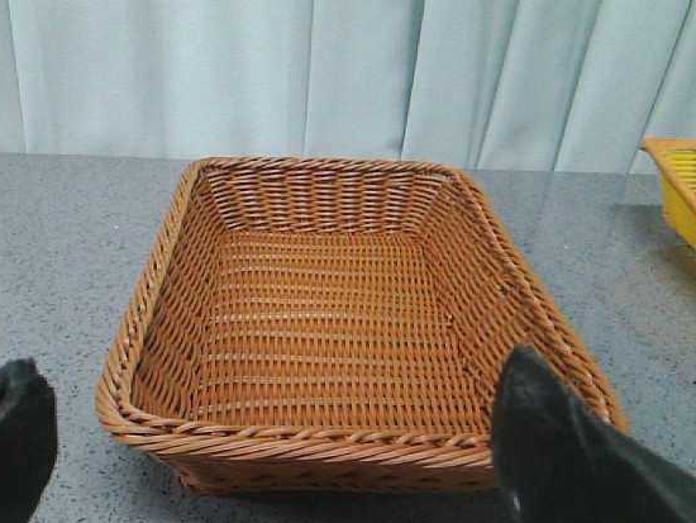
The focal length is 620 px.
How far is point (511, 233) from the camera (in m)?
0.593
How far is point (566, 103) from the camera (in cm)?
72.1
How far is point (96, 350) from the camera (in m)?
0.408
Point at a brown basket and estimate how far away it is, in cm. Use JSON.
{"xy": [316, 462], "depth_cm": 25.7}
